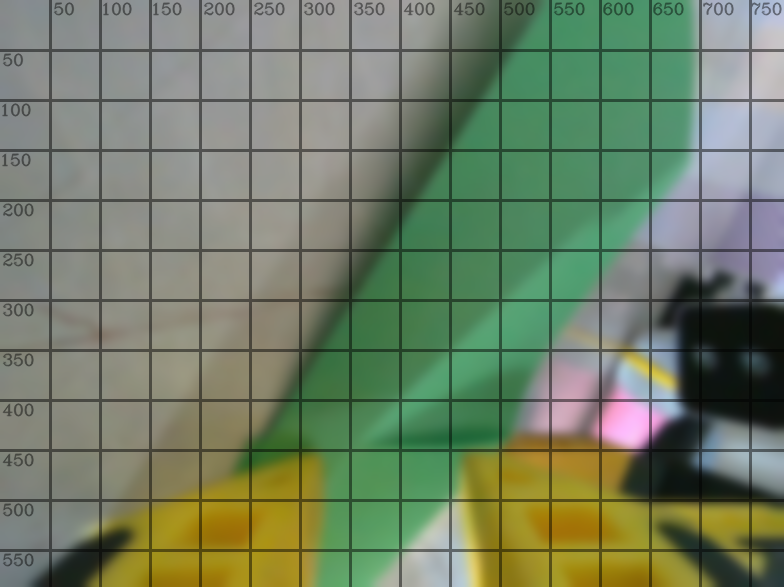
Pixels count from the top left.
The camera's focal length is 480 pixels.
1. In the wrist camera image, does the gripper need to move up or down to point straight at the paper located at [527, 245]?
up
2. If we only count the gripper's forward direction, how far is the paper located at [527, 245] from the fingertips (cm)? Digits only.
3.5
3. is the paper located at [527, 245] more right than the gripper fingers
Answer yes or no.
Yes.
